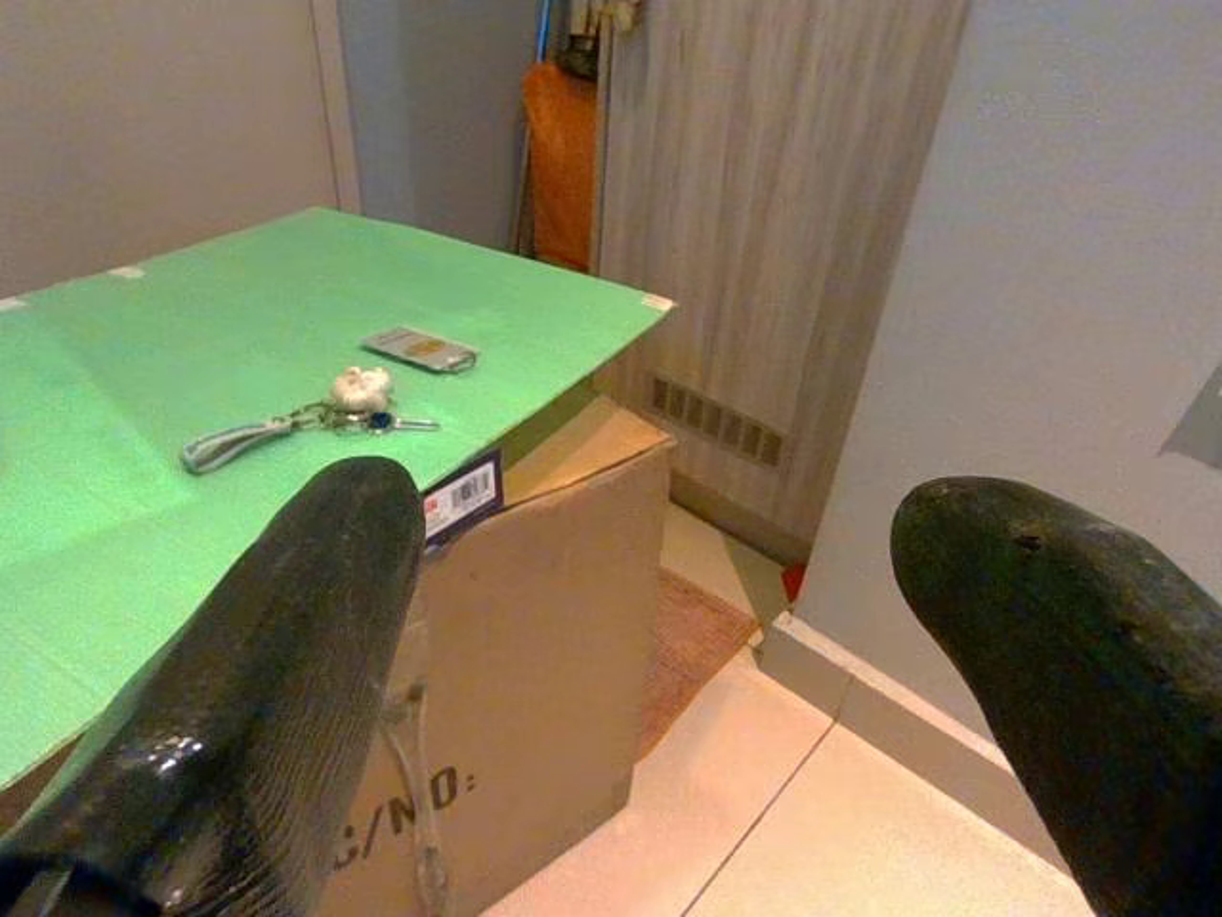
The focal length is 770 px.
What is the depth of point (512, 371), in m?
0.56
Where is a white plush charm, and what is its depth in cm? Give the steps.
Position in the image: (358, 390)
Edges: (331, 389), (390, 389)
Size in pixels = 390 - 331 = 59 px
Real size ≈ 3.6 cm
Distance from the camera = focal length × real size / size in pixels = 770 × 3.6 / 59 = 47.0 cm
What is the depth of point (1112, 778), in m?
0.07
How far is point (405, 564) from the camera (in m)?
0.09
